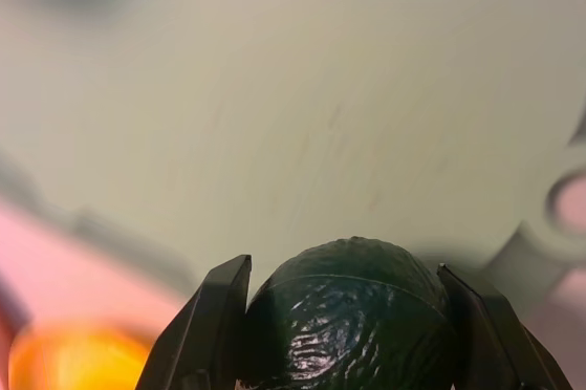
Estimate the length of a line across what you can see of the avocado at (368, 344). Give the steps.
Physical span: about 5.0 cm
Endpoints: (245, 330), (456, 355)
Apparent span = sqrt((456 - 245)^2 + (355 - 330)^2) = 212 px
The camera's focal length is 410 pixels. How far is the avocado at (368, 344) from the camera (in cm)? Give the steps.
Depth = focal length * physical span / apparent span = 410 * 5.0 / 212 = 9.7 cm
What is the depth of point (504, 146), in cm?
11.4
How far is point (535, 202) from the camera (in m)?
0.114
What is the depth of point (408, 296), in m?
0.093
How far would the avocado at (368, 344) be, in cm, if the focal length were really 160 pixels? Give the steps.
Depth = focal length * physical span / apparent span = 160 * 5.0 / 212 = 3.8 cm
